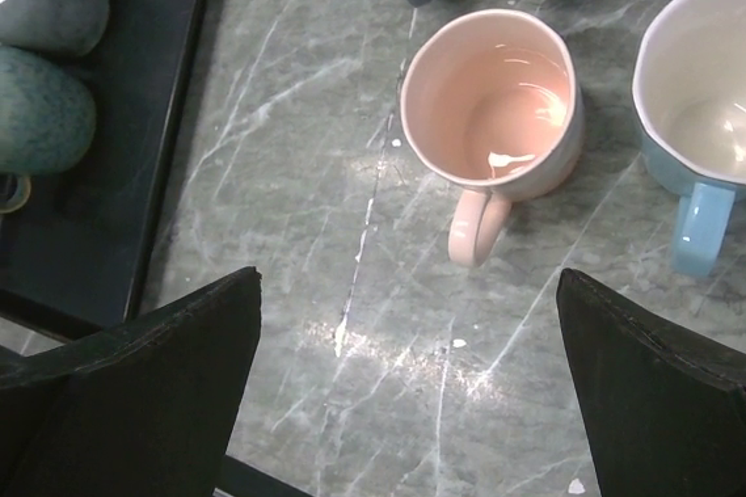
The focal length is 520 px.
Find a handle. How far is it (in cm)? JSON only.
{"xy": [703, 210], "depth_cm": 19.9}
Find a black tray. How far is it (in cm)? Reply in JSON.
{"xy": [74, 252], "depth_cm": 47.0}
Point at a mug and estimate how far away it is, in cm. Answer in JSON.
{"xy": [490, 105], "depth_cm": 33.4}
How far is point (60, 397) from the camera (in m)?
0.069
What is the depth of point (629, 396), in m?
0.097
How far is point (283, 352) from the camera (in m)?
0.380
